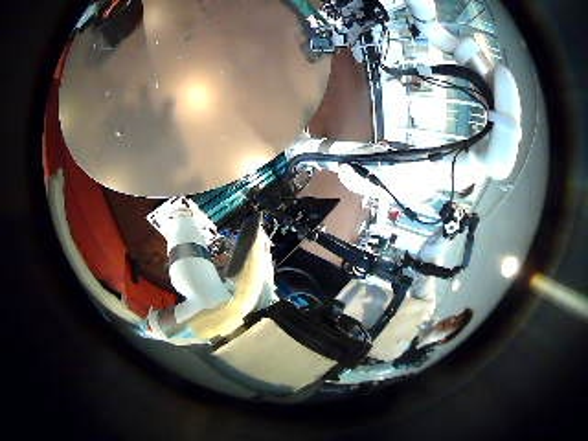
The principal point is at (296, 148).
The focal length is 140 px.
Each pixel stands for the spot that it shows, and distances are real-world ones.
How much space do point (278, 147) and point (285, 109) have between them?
0.107 m

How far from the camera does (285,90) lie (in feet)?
1.182

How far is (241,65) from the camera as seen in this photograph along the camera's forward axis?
26.9 centimetres

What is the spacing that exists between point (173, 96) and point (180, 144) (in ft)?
0.300

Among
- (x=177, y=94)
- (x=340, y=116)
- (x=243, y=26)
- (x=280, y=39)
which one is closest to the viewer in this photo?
(x=177, y=94)

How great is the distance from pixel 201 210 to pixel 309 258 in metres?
0.627

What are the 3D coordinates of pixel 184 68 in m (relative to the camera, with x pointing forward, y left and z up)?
(0.193, 0.212, 0.153)

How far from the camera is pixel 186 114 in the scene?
215 mm

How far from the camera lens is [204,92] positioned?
9.09 inches

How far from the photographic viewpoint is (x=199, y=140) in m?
0.239

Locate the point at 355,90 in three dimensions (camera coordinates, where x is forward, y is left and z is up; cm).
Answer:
(231.4, -108.8, 106.6)

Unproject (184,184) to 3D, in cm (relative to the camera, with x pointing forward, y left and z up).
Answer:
(22.7, 22.5, -7.2)

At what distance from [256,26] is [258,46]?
0.198 feet

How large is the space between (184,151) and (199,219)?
202 millimetres

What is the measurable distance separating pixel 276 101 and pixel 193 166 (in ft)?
0.803

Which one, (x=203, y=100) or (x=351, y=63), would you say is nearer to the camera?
(x=203, y=100)

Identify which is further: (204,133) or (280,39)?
(280,39)

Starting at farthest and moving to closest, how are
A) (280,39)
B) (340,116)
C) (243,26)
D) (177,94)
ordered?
1. (340,116)
2. (280,39)
3. (243,26)
4. (177,94)

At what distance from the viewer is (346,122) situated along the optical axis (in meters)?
2.177

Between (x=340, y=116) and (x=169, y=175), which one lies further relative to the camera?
(x=340, y=116)

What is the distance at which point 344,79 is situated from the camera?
202.8 centimetres

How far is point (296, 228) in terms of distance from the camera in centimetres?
29.2

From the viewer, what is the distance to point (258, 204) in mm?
389
